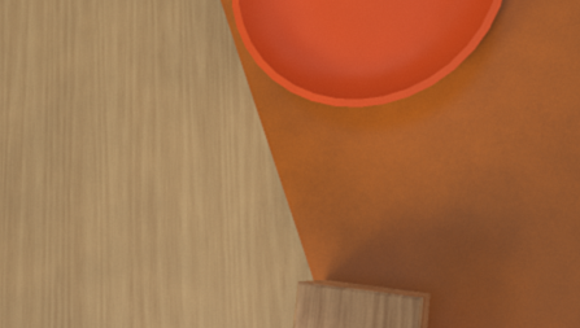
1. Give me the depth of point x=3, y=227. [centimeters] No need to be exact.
That's 30 centimeters.
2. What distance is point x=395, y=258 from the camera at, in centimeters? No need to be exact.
About 25 centimeters from the camera.
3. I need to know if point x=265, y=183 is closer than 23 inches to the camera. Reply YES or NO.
YES
